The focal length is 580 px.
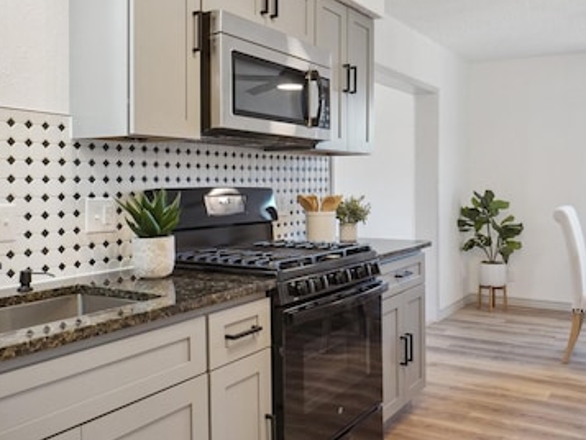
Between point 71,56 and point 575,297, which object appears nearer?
point 71,56

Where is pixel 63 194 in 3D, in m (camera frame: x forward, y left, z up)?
(2.06, 0.79, 0.09)

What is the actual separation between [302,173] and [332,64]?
737 mm

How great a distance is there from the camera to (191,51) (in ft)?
6.81

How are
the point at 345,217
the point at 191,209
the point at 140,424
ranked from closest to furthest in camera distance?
the point at 140,424 < the point at 191,209 < the point at 345,217

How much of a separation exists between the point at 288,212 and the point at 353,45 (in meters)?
0.97

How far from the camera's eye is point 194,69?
2096mm

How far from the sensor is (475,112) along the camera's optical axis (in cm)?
580

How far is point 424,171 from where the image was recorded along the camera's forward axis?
5140 millimetres

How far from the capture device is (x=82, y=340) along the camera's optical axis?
142 cm

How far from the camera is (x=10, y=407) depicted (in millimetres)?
1276

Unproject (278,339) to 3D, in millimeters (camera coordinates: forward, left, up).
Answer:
(2013, 46, -405)

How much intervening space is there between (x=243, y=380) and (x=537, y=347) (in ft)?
10.4

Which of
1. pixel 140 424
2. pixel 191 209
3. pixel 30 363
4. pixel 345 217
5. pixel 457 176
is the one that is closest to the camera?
pixel 30 363

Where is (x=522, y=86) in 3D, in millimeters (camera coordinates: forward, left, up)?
(5530, -2288, 1330)

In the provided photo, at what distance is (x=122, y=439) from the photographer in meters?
1.52

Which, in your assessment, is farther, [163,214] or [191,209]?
[191,209]

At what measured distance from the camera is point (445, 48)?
513 cm

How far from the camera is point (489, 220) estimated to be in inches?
215

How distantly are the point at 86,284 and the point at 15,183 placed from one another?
15.6 inches

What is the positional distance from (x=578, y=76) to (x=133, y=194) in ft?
15.2

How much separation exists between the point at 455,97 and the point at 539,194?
4.16ft

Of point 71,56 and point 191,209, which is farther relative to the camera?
point 191,209
